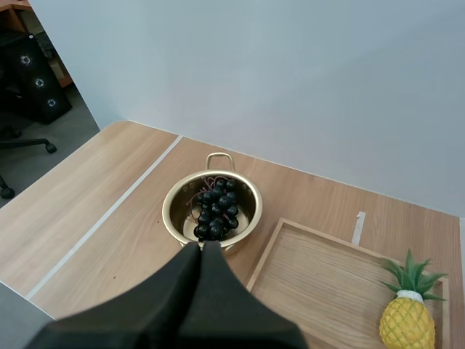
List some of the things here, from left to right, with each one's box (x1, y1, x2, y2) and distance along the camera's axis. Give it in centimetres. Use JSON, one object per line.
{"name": "black office chair", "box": [0, 127, 57, 199], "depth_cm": 158.7}
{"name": "gold metal pot", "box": [162, 153, 262, 254], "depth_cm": 50.3}
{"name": "black grape bunch", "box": [187, 177, 238, 242], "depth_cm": 48.6}
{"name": "wooden tray", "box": [247, 219, 450, 349], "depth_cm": 42.4}
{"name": "yellow pineapple", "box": [379, 250, 446, 349], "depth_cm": 33.3}

